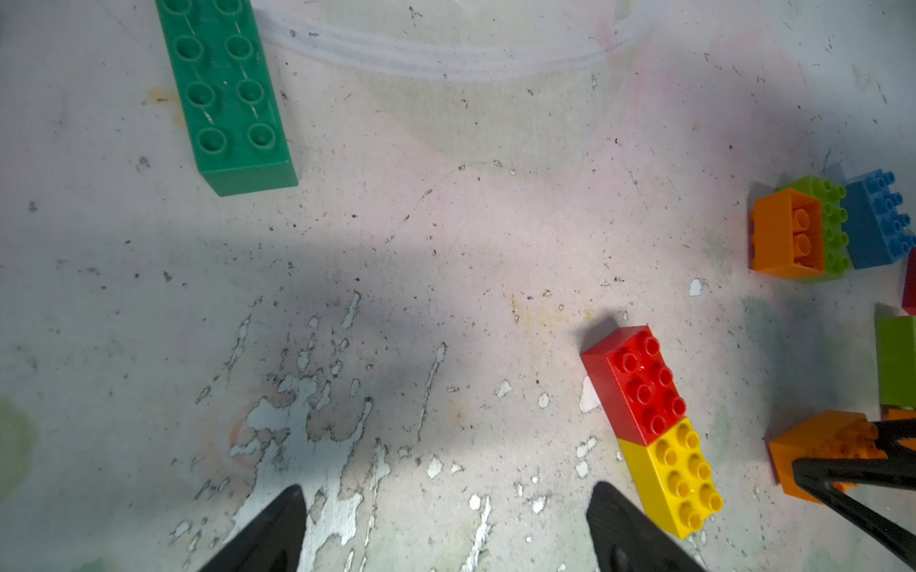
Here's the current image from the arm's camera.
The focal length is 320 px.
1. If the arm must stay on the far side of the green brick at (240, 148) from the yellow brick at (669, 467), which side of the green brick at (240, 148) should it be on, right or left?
left
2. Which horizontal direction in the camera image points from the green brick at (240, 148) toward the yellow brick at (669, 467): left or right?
right
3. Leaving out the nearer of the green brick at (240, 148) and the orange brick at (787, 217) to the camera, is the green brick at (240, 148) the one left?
no
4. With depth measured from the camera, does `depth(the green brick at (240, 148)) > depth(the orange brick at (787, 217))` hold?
no
